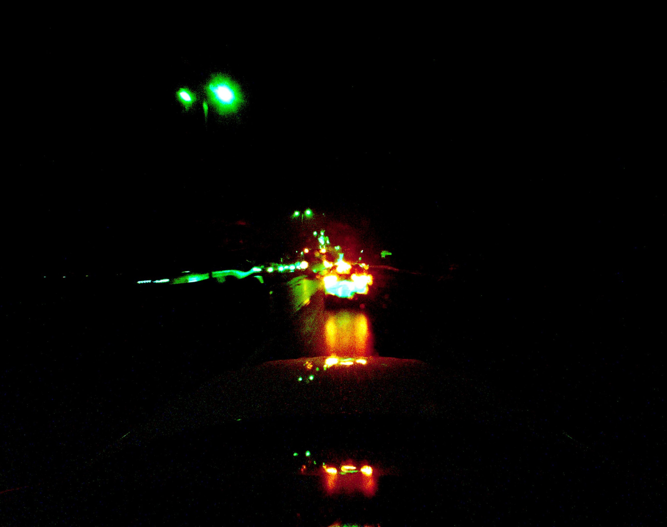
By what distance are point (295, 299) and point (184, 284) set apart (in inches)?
177

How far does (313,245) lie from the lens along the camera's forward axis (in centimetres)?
4332

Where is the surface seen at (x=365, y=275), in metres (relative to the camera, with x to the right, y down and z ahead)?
(1.08, 0.52, 9.83)

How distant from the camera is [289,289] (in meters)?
14.6

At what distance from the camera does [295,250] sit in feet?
140

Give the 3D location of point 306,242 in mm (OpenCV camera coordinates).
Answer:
(-5368, -3292, 42924)

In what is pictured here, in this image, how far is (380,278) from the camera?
39829mm

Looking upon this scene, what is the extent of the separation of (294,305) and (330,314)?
2.13m

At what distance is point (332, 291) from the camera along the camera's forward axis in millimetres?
9109

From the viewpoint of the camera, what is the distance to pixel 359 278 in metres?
9.21

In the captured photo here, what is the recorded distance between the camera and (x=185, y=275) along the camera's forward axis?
67.2 ft

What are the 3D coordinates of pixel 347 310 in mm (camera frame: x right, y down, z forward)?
(317, 1583, 8230)

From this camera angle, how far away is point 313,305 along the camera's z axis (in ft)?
29.4

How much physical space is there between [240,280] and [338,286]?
904cm

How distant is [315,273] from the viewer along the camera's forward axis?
90.6 feet
